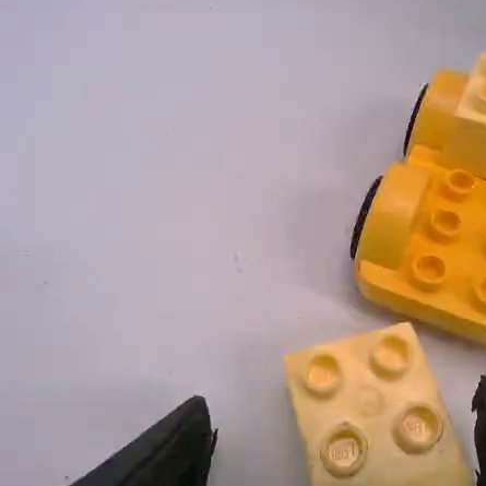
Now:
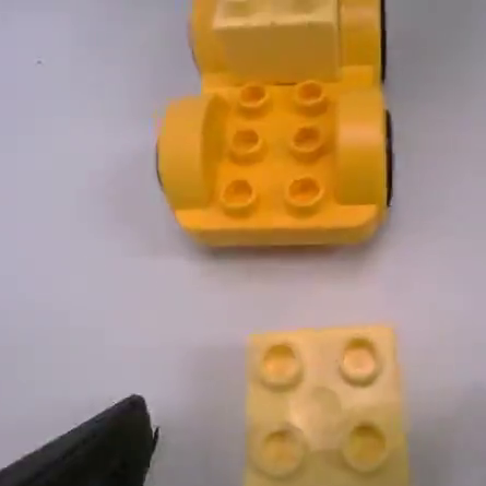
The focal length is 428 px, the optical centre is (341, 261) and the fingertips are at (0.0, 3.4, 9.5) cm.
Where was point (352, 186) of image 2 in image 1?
out of view
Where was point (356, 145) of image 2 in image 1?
out of view
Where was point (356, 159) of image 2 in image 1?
out of view
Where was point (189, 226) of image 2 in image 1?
[369, 280]
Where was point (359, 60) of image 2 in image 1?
out of view
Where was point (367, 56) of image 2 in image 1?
out of view
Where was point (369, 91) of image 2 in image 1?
out of view
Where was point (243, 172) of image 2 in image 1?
[436, 249]
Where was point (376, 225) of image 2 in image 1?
out of view
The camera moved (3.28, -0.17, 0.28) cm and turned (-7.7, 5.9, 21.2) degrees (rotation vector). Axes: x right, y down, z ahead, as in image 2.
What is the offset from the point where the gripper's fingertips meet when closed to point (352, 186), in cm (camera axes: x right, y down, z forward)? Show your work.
Match in image 1: out of view, so can't triangulate
Depth by eye ≈ 10.2 cm
Right of the camera = (x − centre x) × depth / focal length = (352 − 341) × 10.2 / 428 = 0.3 cm
Down from the camera = (y − centre y) × depth / focal length = (186 − 261) × 10.2 / 428 = -1.8 cm
From the fingertips = (right, down, depth) − fingertips = (0.3, -1.8, 10.2) − (0.0, 3.4, 9.5) = (0.3, -5.2, 0.7) cm
Between the fingers? no
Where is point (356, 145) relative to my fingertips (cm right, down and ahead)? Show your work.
Match in image 1: out of view, so can't triangulate
Depth by eye ≈ 10.0 cm
Right of the camera = (x − centre x) × depth / focal length = (356 − 341) × 10.0 / 428 = 0.4 cm
Down from the camera = (y − centre y) × depth / focal length = (145 − 261) × 10.0 / 428 = -2.7 cm
From the fingertips = (right, down, depth) − fingertips = (0.4, -2.7, 10.0) − (0.0, 3.4, 9.5) = (0.4, -6.1, 0.5) cm
Between the fingers? no
